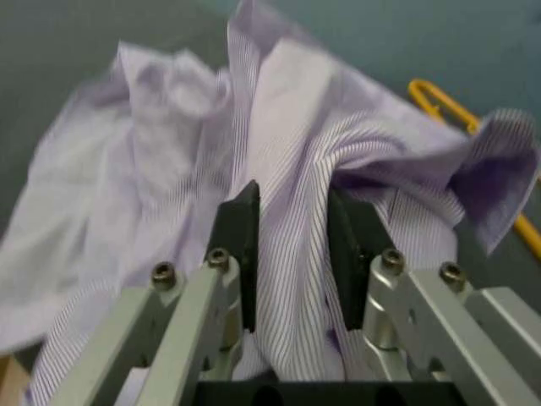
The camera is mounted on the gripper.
estimated depth of point x=479, y=58: 0.479 metres
point x=463, y=27 range from camera: 0.475 metres
straight-line distance point x=322, y=22 to point x=438, y=55: 0.232 metres
lens-to-point x=419, y=45 distance: 0.517 metres
point x=438, y=55 depth estimate: 0.508 metres
